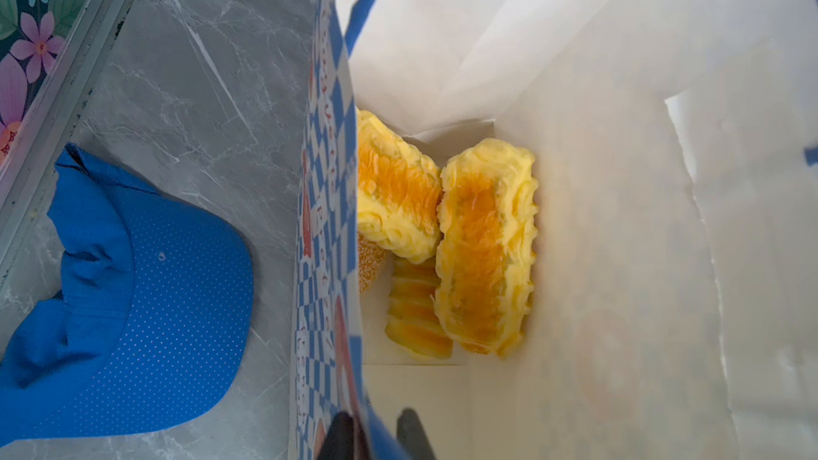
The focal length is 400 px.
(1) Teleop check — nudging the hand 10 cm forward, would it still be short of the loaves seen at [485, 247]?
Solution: yes
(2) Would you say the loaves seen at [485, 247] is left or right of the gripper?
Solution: right
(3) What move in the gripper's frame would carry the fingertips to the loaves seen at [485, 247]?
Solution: right by 6.9 cm, down by 4.9 cm and forward by 15.3 cm
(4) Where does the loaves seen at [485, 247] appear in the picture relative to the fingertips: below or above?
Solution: above
